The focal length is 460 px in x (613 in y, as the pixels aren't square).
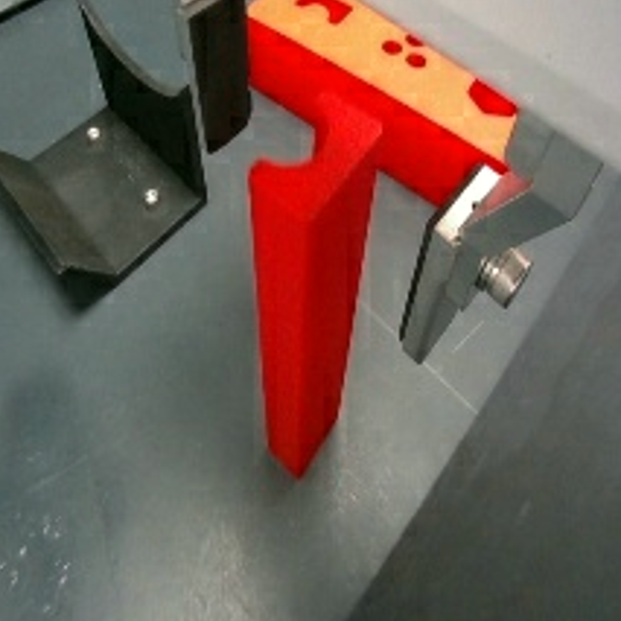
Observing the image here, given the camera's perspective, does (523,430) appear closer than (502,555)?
No

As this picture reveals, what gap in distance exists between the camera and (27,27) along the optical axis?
0.42 metres

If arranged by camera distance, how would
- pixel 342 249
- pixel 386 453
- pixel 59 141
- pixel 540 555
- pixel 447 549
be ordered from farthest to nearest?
pixel 59 141 > pixel 386 453 > pixel 447 549 > pixel 540 555 > pixel 342 249

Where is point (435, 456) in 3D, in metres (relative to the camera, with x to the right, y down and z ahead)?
(0.068, 0.059, 0.250)

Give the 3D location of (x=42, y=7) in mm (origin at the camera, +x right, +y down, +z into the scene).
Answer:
(-268, -228, 437)

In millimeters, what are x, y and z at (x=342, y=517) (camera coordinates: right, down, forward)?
(16, 80, 234)

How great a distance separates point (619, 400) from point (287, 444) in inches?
5.87

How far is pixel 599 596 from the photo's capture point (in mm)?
154

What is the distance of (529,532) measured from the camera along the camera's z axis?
0.18 metres

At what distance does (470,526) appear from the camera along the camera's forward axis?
0.20 metres

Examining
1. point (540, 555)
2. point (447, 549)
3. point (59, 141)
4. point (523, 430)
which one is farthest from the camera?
point (59, 141)

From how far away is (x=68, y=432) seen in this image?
0.25 meters

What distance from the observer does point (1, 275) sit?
0.963 feet

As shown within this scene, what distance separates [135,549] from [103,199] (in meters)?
0.18

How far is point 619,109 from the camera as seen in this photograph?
6.4cm

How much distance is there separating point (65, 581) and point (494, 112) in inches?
12.71

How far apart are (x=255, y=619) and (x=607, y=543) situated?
147mm

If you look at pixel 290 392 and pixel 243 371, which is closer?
pixel 290 392

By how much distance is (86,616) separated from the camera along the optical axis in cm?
21.0

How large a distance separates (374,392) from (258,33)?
228 mm

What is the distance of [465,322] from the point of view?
288mm

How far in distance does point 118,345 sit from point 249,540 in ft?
0.40

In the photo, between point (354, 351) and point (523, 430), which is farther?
point (354, 351)
